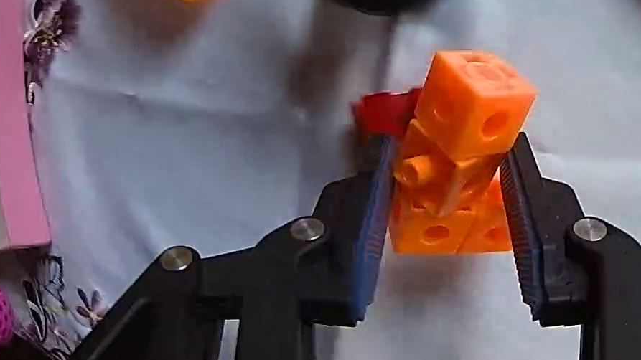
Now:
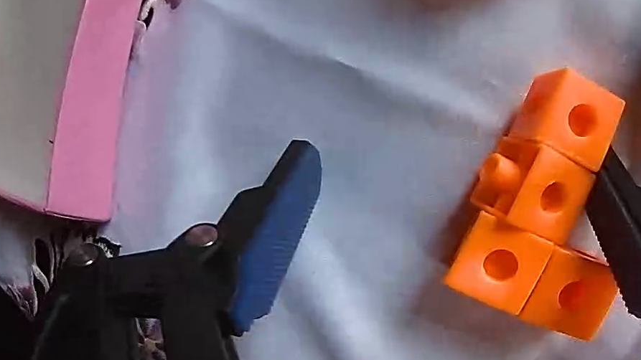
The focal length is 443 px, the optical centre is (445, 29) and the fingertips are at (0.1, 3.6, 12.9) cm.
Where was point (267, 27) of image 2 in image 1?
[88, 84]
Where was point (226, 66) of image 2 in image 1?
[74, 117]
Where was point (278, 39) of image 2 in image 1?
[92, 90]
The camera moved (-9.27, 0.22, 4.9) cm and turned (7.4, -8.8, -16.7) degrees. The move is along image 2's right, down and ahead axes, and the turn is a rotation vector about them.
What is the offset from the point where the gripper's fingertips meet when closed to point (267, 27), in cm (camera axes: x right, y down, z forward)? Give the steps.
Match in image 1: (88, 84)
Lens distortion: too large to triangulate
Depth ~ 13.9 cm
Right of the camera ~ -6.0 cm
Down from the camera ~ -0.1 cm
Offset = (right, down, depth) - fingertips = (-6.0, -0.1, 13.9) - (0.1, 3.6, 12.9) = (-6.1, -3.7, 1.0) cm
Would closing now pinch that exact spot? no
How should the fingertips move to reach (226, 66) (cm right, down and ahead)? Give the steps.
Match in image 1: (74, 117)
Lens distortion: too large to triangulate
Depth ~ 13.5 cm
Right of the camera ~ -7.4 cm
Down from the camera ~ 1.2 cm
Offset = (right, down, depth) - fingertips = (-7.4, 1.2, 13.5) - (0.1, 3.6, 12.9) = (-7.5, -2.4, 0.6) cm
Would closing now pinch that exact spot? no
